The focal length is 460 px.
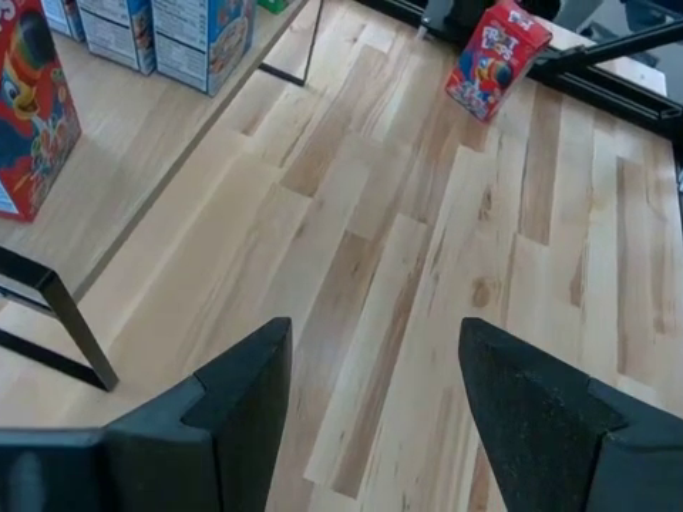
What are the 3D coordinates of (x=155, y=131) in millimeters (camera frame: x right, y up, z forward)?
(-119, 79, 294)

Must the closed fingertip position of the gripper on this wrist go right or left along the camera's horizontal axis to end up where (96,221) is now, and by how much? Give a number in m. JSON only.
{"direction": "left", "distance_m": 0.145}

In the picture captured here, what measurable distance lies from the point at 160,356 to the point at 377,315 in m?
0.193

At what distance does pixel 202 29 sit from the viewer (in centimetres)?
27.6

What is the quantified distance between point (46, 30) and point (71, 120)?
0.177ft

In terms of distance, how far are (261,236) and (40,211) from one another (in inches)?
8.50

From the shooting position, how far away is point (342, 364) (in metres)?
0.401

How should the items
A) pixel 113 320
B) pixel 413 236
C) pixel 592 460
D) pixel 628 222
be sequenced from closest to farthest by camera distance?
pixel 592 460, pixel 113 320, pixel 413 236, pixel 628 222

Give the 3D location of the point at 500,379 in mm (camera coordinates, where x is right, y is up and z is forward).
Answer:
(29, -23, 85)

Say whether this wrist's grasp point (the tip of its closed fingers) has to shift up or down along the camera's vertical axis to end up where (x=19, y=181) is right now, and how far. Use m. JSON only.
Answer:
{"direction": "up", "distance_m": 0.057}

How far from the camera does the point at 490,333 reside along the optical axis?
3.76 inches

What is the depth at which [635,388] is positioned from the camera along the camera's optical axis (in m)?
0.460

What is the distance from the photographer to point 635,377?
467mm

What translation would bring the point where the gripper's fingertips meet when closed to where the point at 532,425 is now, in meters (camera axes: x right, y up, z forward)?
(0.021, -0.007, -0.036)

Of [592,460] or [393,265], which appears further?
[393,265]

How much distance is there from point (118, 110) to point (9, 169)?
3.85 inches

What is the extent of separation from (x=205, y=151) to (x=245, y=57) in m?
0.155

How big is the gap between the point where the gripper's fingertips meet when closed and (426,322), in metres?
0.342

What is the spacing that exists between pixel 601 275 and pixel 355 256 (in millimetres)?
293

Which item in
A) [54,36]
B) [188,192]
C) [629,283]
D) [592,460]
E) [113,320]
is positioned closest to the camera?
[592,460]

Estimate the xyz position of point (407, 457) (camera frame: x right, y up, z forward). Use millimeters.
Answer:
(54, -165, 374)

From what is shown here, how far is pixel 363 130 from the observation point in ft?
1.818

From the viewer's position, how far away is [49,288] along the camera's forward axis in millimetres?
200

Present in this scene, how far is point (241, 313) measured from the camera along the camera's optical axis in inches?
15.84

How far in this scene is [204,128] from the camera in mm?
312

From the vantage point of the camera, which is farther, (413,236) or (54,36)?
(413,236)

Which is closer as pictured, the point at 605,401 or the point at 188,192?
the point at 605,401
